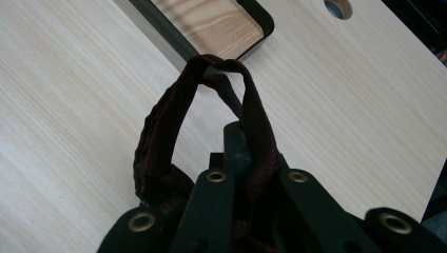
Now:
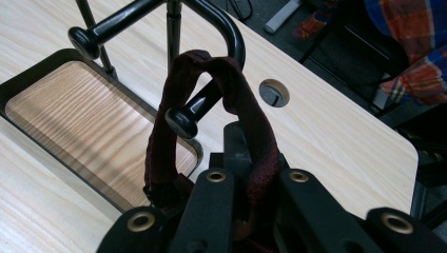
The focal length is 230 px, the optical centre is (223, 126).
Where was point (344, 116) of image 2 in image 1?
[402, 44]
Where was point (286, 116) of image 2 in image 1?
[347, 28]
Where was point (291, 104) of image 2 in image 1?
[353, 20]
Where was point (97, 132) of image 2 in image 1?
out of view
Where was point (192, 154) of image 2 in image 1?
[258, 31]
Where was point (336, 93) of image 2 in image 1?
[398, 22]
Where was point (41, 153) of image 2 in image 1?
out of view
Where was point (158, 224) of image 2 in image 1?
on the gripper
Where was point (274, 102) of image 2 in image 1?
[338, 14]
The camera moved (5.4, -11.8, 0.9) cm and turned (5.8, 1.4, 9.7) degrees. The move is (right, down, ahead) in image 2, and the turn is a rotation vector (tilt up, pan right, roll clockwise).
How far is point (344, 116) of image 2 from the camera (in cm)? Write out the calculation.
Match in image 1: (402, 44)
Lens distortion: small
Without the rotation = (402, 44) rotated by (-5.8, -1.4, -9.7) degrees = (374, 44)
Parallax in y = 44 − 116 = -72 px
Pixels from centre = 44 − 126 = -82 px
Depth = (focal length × move down − pixels from centre × move ahead) ÷ parallax = (230 × (-11.8) − (-82) × 0.9) ÷ (-72) = (-2714 − (-73.8)) ÷ (-72) = -2640.2 ÷ (-72) = 36.7 cm
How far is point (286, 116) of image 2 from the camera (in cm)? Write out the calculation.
Match in image 1: (347, 28)
Lens distortion: small
Without the rotation = (347, 28) rotated by (-5.8, -1.4, -9.7) degrees = (320, 38)
Parallax in y = 38 − 116 = -78 px
Pixels from centre = 38 − 126 = -88 px
Depth = (focal length × move down − pixels from centre × move ahead) ÷ parallax = (230 × (-11.8) − (-88) × 0.9) ÷ (-78) = (-2714 − (-79.2)) ÷ (-78) = -2634.8 ÷ (-78) = 33.8 cm
